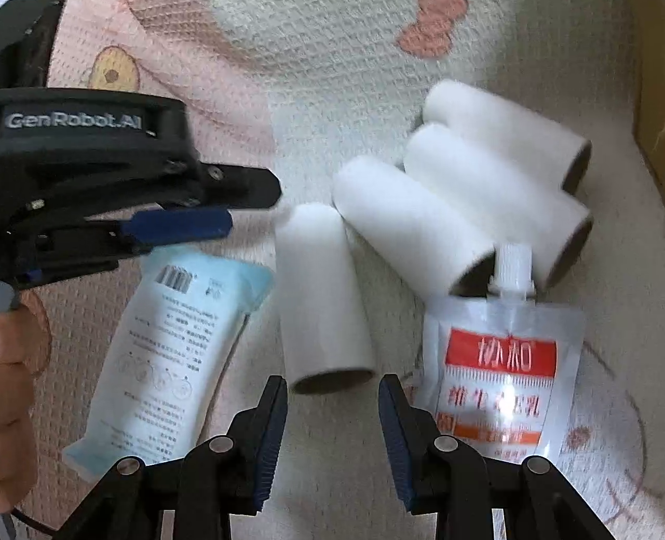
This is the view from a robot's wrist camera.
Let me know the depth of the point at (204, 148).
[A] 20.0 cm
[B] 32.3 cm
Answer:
[A] 20.0 cm
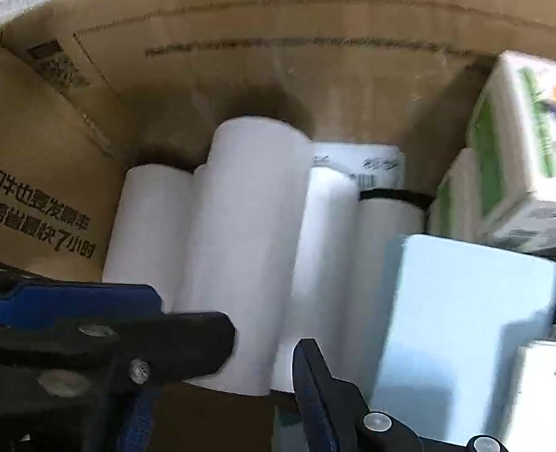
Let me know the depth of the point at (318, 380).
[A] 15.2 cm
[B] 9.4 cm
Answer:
[B] 9.4 cm
